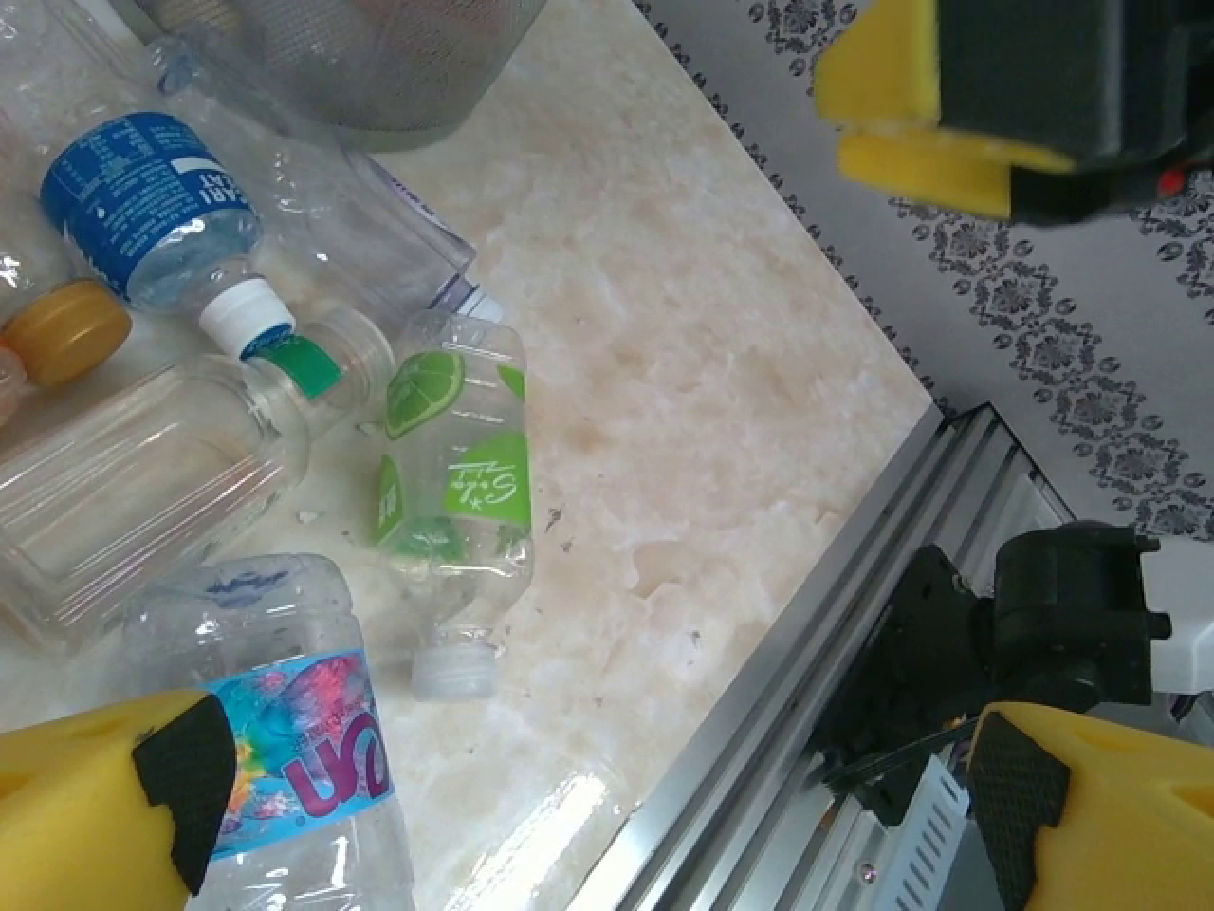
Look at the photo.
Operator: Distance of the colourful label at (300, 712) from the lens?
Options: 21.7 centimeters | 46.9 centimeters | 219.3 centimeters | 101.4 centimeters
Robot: 21.7 centimeters
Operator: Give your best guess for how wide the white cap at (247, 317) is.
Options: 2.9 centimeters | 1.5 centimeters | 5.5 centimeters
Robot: 2.9 centimeters
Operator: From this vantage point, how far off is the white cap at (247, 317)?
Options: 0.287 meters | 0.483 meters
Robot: 0.287 meters
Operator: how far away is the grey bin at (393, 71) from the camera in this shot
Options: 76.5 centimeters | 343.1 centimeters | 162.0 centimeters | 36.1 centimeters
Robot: 36.1 centimeters
